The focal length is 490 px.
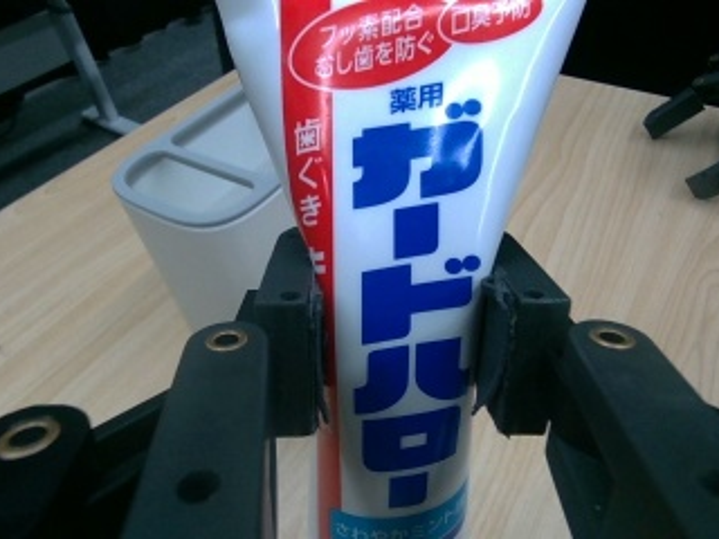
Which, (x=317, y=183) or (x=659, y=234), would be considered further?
(x=659, y=234)

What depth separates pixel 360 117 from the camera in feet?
0.26

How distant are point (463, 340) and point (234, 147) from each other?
199 mm

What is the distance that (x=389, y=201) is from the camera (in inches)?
3.28

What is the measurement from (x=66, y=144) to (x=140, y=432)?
6.071ft

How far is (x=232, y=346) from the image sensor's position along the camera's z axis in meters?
0.07

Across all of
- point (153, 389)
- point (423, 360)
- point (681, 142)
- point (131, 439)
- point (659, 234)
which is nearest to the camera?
point (131, 439)

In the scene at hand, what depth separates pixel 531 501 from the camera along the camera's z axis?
0.727 feet

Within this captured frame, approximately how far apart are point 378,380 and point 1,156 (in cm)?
193.6

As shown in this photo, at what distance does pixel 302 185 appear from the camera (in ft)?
0.28

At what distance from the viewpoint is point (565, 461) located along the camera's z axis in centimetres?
7.7

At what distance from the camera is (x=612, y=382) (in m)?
0.07

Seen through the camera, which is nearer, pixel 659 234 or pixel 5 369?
pixel 5 369

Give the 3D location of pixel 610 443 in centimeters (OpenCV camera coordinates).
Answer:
(3.1, 2.2, 6.0)

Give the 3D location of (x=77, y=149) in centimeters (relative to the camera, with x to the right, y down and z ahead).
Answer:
(-92.5, -39.5, 158.6)

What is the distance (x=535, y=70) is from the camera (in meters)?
0.08

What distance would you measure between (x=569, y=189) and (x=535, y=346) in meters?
0.33
